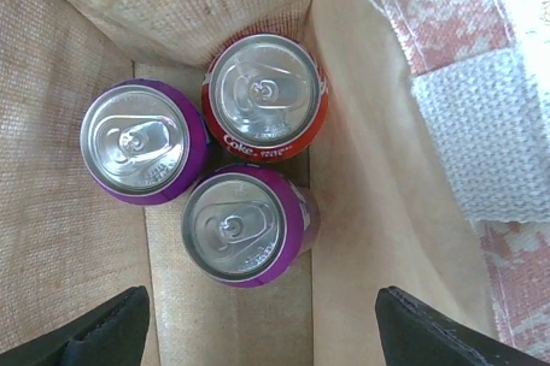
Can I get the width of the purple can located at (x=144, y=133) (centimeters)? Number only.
6.0
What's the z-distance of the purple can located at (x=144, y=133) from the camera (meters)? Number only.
0.228
